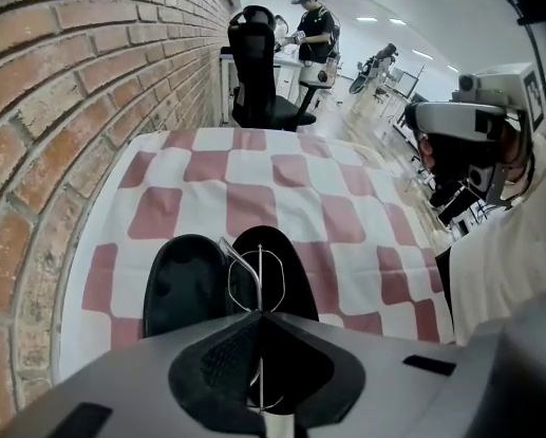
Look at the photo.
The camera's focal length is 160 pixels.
What depth does the camera see the checked cloth at 343,205 at? A rough figure will do. -> 10 inches
Measure how far the spot at 393,239 and the checked cloth at 343,205 are from each other. A rough figure will do. -> 4 inches
From the camera, how far is the spot at 292,219? A rough figure will do. -> 8 inches
What's the additional depth of the spot at 396,157 compared with the spot at 179,97? A rough figure will do. -> 65 inches
Is the spot at 393,239 farther from the camera than the spot at 353,168, or is it the other way around? -> the spot at 353,168
Find which of the spot at 185,121 and the spot at 338,197 lies farther from the camera. -> the spot at 185,121
How far are the spot at 292,219 and the spot at 338,197 from each other? A rough figure will do. -> 4 inches
